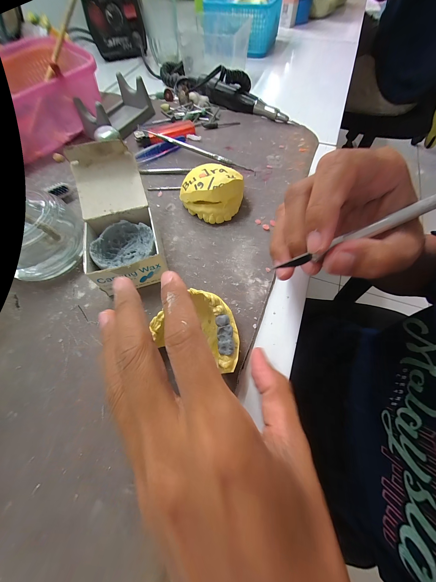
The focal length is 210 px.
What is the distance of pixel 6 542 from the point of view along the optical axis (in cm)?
11.1

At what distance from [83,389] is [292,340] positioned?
155 mm

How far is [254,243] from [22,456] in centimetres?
22.5

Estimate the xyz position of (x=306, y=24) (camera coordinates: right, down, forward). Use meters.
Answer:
(0.213, -0.636, 0.499)

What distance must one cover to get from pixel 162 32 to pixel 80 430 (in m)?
0.64

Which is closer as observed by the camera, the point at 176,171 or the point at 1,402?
the point at 1,402

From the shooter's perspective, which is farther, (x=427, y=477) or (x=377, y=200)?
(x=427, y=477)

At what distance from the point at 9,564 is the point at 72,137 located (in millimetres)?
405

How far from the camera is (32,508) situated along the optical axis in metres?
0.12

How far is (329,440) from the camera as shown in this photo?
28.9 centimetres

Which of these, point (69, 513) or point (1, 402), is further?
point (1, 402)

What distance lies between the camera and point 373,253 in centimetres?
10.8

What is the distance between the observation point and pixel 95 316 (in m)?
0.17

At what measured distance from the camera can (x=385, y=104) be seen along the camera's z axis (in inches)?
36.13

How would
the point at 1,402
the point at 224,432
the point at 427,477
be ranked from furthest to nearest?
the point at 427,477 > the point at 1,402 > the point at 224,432

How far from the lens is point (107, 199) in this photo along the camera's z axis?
17.4 cm

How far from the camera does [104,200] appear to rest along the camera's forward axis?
174 mm

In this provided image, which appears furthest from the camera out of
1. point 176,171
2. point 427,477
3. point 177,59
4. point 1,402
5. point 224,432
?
point 177,59

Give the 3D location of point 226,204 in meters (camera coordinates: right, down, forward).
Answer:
(0.008, -0.082, 0.197)

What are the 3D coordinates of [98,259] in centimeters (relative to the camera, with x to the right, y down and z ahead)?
(-9.2, -2.4, 16.0)

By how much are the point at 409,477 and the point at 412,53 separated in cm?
137.2

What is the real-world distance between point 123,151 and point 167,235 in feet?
0.25

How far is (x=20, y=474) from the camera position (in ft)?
0.41
